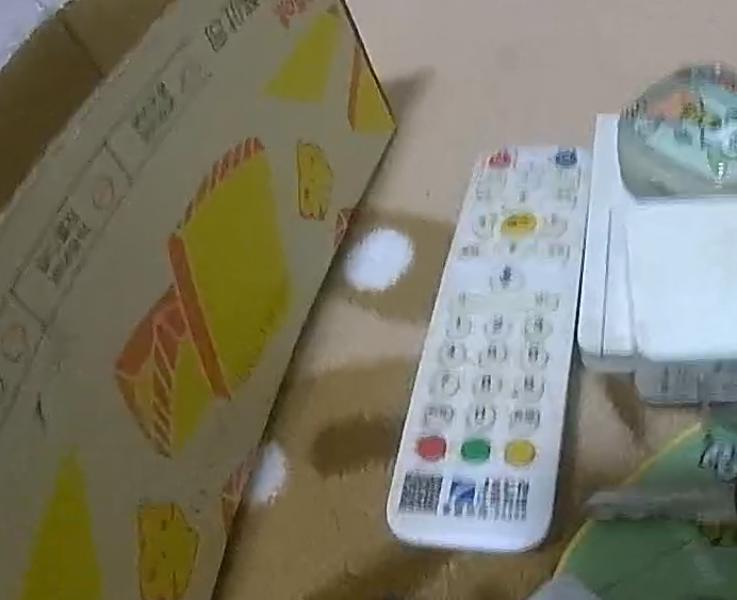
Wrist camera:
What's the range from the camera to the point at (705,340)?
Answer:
13.8 centimetres
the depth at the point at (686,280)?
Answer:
14.9 centimetres
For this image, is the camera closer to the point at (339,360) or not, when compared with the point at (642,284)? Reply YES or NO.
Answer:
NO
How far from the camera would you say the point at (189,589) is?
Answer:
17.0 centimetres
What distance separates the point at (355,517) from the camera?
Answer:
18.0 centimetres
